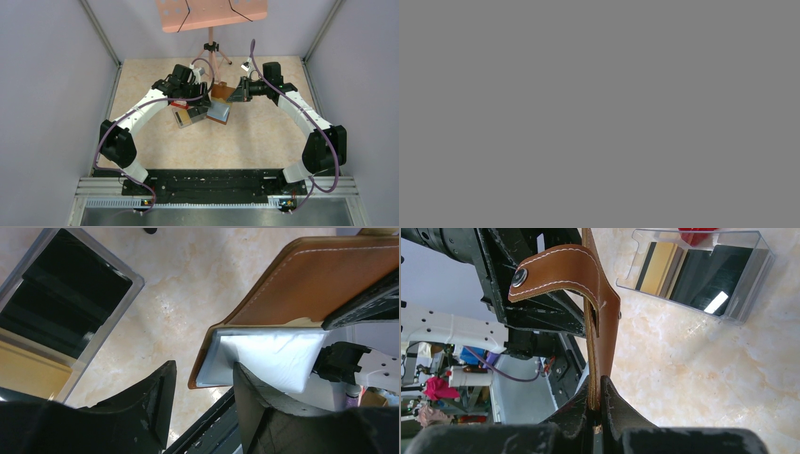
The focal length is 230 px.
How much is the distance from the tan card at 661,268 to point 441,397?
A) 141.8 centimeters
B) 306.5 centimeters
B) 306.5 centimeters

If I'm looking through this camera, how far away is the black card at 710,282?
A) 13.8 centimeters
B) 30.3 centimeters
B) 30.3 centimeters

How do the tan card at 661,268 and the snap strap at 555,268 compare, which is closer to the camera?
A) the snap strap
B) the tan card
A) the snap strap

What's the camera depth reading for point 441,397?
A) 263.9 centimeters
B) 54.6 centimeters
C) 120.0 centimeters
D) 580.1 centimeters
A) 263.9 centimeters

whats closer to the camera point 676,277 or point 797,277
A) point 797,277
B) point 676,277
A) point 797,277

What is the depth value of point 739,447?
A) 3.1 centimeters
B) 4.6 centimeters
A) 3.1 centimeters

